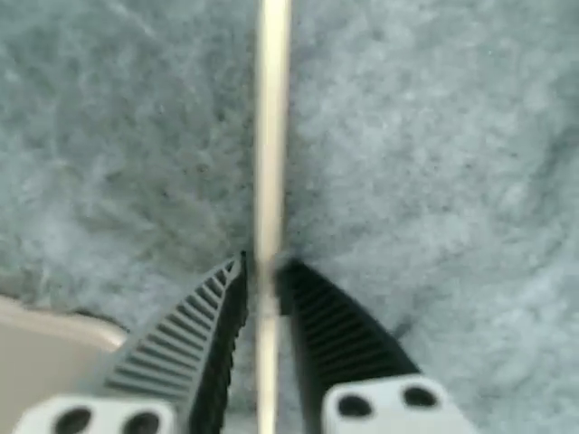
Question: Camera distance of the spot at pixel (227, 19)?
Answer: Approximately 3.2 in.

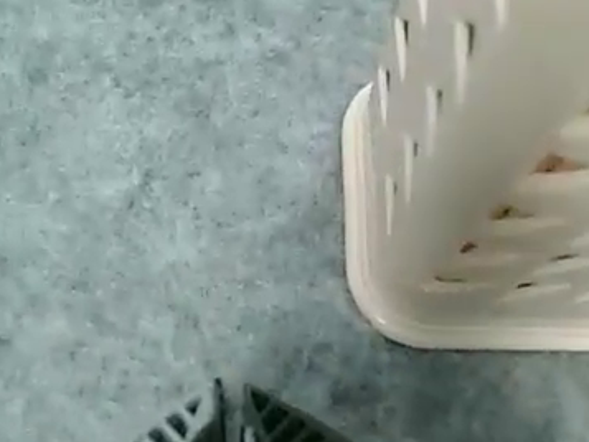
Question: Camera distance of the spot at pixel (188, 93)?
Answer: Approximately 6.8 in.

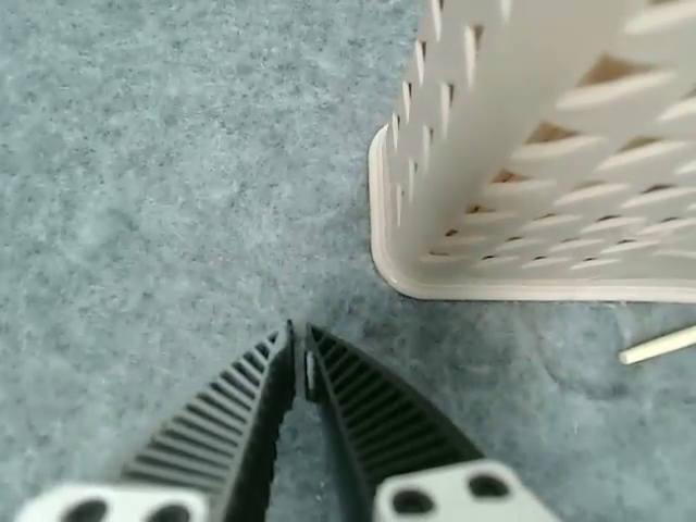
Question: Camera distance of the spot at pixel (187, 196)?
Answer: Approximately 6.3 in.

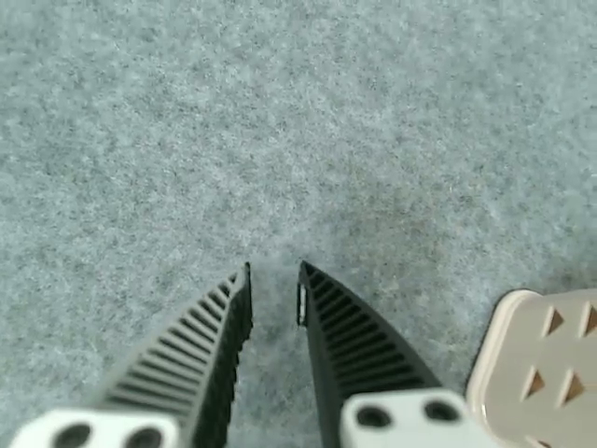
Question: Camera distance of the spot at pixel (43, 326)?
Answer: Approximately 5.6 in.

